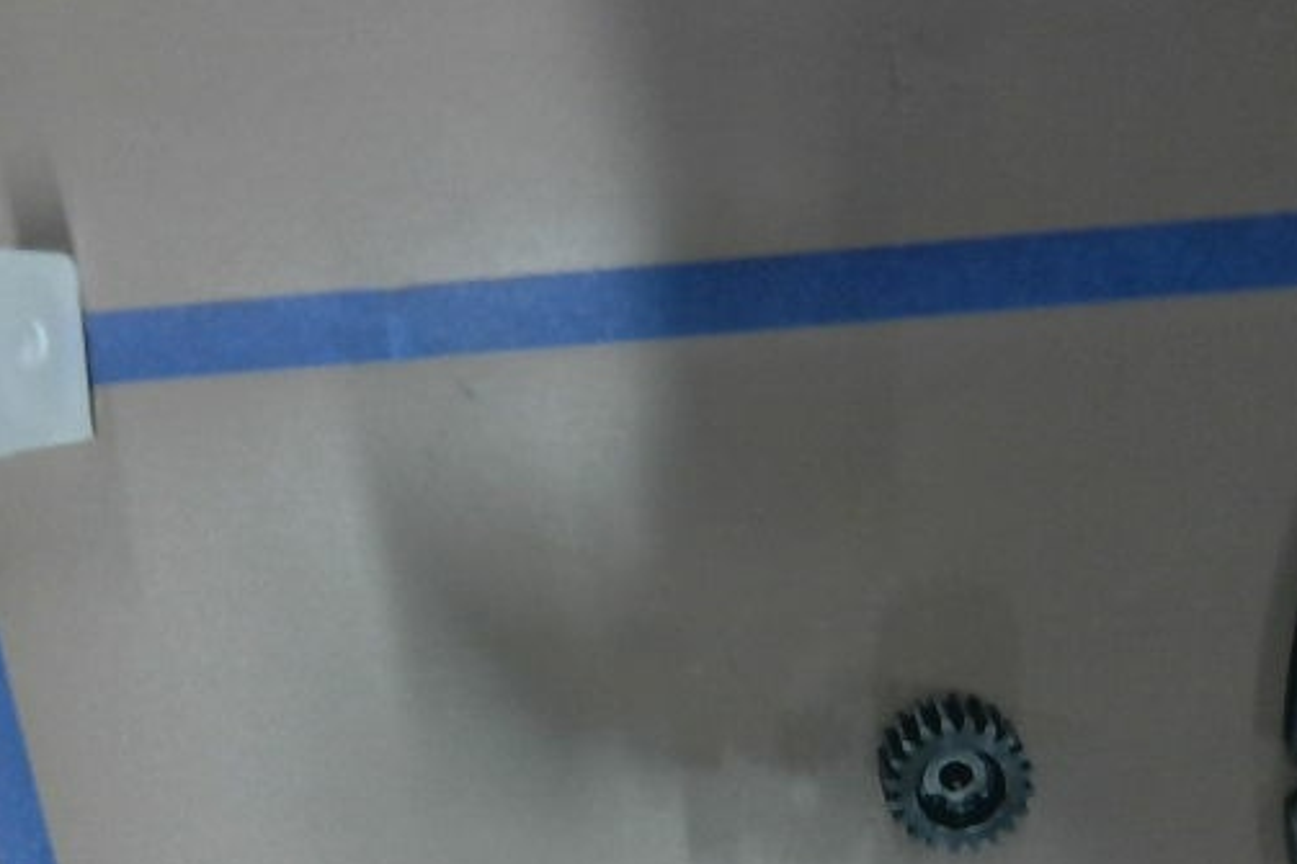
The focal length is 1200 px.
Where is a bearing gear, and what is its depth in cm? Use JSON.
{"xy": [957, 782], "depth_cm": 17.8}
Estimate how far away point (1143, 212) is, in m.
0.161
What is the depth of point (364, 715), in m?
0.182
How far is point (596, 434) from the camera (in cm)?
17.0
